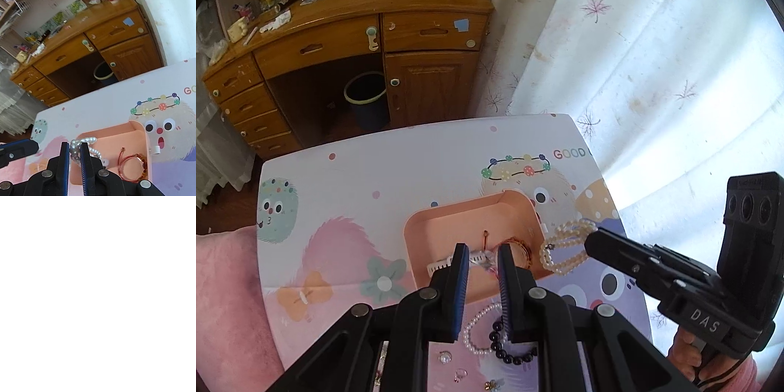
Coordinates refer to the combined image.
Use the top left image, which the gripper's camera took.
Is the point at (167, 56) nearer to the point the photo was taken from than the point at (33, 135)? yes
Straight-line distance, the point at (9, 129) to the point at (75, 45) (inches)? Measured in 3D, the distance from the point at (9, 129) to the point at (75, 45) is 68.2 inches.
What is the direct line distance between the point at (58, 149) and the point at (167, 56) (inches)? The actual distance between the point at (58, 149) and the point at (167, 56) is close to 19.9 inches.
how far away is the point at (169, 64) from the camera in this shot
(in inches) Relative to the camera, the point at (169, 64) sits at a depth of 18.3 inches.
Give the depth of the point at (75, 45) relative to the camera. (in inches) The picture puts the point at (75, 45) at a depth of 31.7 inches.
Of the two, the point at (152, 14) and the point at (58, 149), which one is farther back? Between the point at (152, 14) and the point at (58, 149), the greater distance from the camera belongs to the point at (58, 149).
